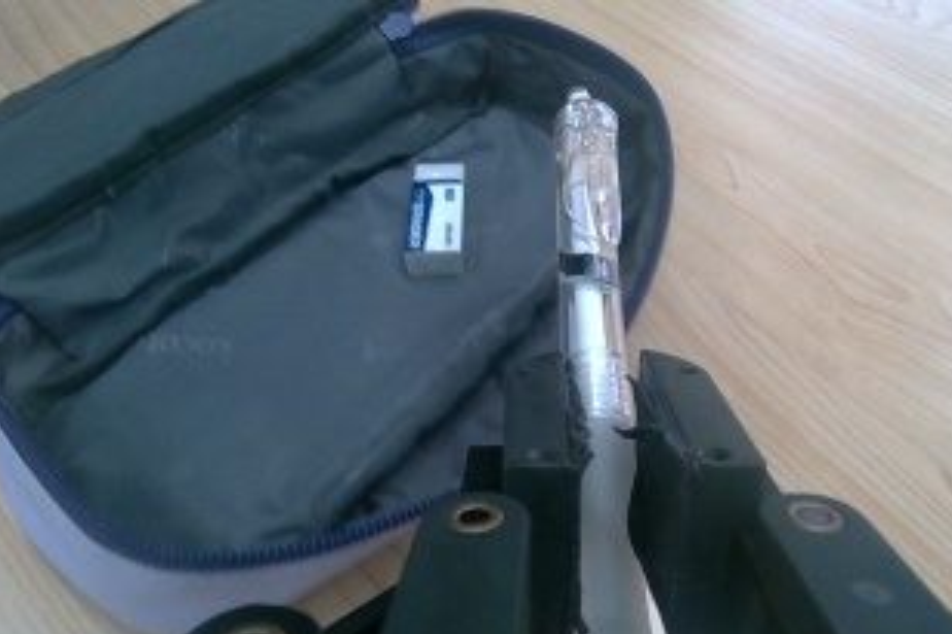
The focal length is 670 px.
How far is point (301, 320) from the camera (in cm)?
20.7
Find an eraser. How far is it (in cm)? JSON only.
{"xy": [431, 255], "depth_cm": 21.1}
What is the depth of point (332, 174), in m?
0.241
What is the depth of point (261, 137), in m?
0.229
